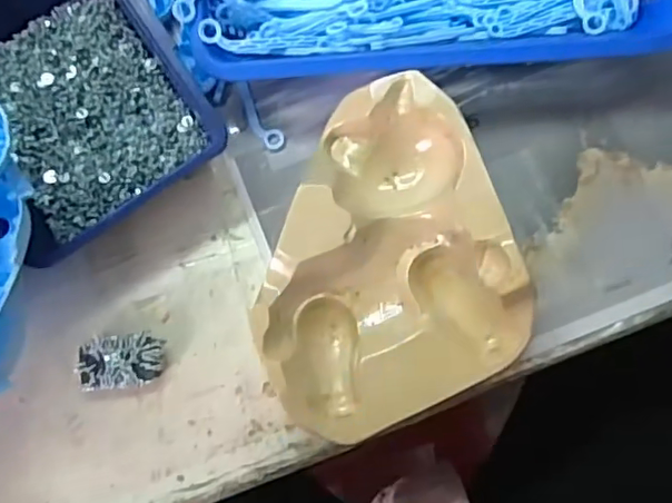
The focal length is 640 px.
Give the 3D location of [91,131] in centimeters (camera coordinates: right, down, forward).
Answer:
(-16.0, -7.9, 41.8)

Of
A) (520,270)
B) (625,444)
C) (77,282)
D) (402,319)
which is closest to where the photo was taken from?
(520,270)

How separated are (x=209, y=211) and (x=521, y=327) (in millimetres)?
213

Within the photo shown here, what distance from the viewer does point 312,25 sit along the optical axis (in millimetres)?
396

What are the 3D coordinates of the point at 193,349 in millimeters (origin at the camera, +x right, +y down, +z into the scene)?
(-94, 65, 417)

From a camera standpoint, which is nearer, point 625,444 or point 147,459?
point 147,459

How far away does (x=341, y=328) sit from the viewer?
15.46 inches

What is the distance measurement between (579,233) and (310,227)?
0.172 meters

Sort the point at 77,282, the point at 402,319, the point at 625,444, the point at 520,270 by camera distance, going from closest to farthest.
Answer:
the point at 520,270
the point at 402,319
the point at 77,282
the point at 625,444

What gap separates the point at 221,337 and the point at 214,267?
0.046 m

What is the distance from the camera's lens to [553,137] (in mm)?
411

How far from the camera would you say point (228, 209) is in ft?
1.394

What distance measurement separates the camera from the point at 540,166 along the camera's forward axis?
0.412m

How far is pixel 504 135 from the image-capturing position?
42.0 cm

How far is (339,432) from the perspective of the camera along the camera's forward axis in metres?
0.369

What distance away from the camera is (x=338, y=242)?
1.207ft

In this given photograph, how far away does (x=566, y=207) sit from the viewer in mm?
406

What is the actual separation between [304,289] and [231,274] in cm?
6.4

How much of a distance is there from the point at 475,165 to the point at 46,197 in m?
0.270

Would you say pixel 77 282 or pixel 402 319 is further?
pixel 77 282

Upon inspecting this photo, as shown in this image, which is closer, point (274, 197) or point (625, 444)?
point (274, 197)

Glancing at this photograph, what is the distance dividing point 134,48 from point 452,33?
0.204 meters

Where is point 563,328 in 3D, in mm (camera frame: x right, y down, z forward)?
(141, 48, 395)
